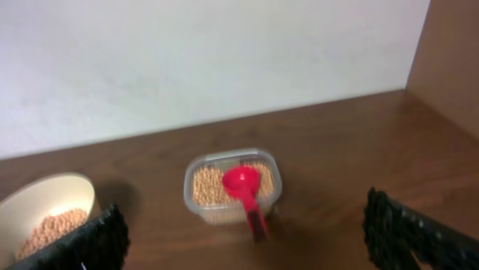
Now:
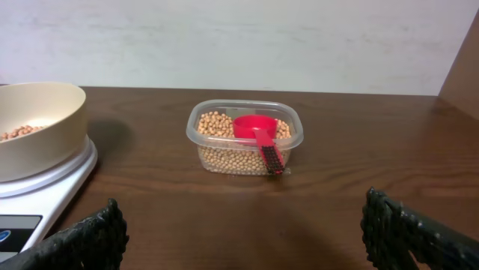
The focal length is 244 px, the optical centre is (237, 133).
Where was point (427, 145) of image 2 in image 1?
[394, 153]
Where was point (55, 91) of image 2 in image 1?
[64, 183]
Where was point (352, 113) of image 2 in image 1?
[327, 128]
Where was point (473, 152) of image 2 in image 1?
[432, 154]
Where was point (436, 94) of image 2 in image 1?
[403, 86]
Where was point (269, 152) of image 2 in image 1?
[253, 220]
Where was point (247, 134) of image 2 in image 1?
[234, 196]
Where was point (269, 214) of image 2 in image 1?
[264, 257]
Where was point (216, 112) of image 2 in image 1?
[206, 168]
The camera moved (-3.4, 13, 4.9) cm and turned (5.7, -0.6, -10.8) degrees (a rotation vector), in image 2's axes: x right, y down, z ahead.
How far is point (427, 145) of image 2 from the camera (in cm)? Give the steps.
Match in image 1: (394, 153)
Lens distortion: small
Corrected for the turn = (394, 153) rotated by (-5.7, 0.6, 10.8) degrees = (392, 208)
Parallax in y = 208 − 145 = 63 px
Pixels from centre = 208 − 133 = 75 px
Depth = (focal length × move down − pixels from centre × move ahead) ÷ parallax = (244 × 13 − 75 × 4.9) ÷ 63 = (3172 − 367.5) ÷ 63 = 2804.5 ÷ 63 = 44.5 cm
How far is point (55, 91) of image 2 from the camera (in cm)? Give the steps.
Match in image 1: (64, 183)
Lens distortion: small
Corrected for the turn = (64, 183) rotated by (-5.7, 0.6, 10.8) degrees = (56, 174)
Parallax in y = 174 − 91 = 83 px
Pixels from centre = 174 − 133 = 41 px
Depth = (focal length × move down − pixels from centre × move ahead) ÷ parallax = (244 × 13 − 41 × 4.9) ÷ 83 = (3172 − 200.9) ÷ 83 = 2971.1 ÷ 83 = 35.8 cm
